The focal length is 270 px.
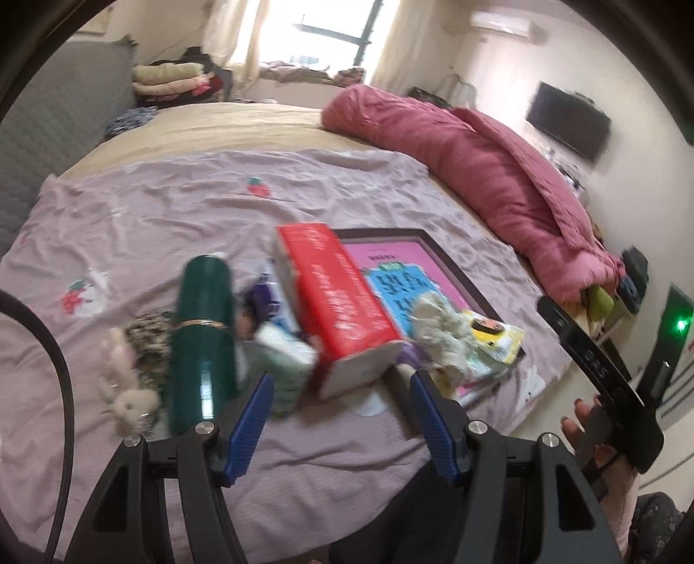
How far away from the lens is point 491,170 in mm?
670

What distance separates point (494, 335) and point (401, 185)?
1.752 ft

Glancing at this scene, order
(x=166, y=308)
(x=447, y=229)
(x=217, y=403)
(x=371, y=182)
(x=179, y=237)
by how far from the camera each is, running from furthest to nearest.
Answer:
(x=371, y=182)
(x=447, y=229)
(x=179, y=237)
(x=166, y=308)
(x=217, y=403)

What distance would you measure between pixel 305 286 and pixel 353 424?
14.4 centimetres

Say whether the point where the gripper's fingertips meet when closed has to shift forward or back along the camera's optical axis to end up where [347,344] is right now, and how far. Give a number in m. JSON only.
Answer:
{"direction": "forward", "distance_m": 0.081}

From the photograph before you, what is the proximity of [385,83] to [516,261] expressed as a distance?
9.696 feet

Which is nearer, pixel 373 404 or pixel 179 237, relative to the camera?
pixel 373 404

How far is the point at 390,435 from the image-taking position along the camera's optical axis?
24.9 centimetres

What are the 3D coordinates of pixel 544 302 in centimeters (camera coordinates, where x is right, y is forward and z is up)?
(17.5, 18.4, 0.0)

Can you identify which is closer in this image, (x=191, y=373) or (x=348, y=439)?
(x=191, y=373)

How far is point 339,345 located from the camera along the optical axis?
21.0 cm

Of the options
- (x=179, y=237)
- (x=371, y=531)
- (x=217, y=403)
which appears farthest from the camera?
(x=179, y=237)

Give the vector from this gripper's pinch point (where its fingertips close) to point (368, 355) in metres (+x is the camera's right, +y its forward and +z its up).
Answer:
(0.021, 0.087, -0.009)

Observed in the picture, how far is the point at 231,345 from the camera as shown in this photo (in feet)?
0.742

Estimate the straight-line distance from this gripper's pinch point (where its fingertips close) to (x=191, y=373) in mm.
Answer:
133

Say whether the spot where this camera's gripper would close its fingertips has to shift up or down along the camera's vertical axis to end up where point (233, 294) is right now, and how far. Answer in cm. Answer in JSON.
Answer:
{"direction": "up", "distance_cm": 4.3}

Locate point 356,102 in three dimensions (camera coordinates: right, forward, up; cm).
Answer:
(5.4, 90.8, 86.3)

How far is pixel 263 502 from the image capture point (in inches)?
6.98

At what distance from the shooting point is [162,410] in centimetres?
19.2

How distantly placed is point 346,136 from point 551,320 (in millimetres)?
1158

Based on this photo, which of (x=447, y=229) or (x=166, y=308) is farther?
(x=447, y=229)

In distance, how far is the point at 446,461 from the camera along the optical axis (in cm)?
6.7

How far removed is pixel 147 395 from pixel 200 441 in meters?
0.181

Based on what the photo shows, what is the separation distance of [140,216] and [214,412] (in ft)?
1.381

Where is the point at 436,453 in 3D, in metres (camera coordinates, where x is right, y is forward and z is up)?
(0.032, 0.076, -0.051)

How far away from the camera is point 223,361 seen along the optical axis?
20.7cm

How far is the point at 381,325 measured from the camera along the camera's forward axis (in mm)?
232
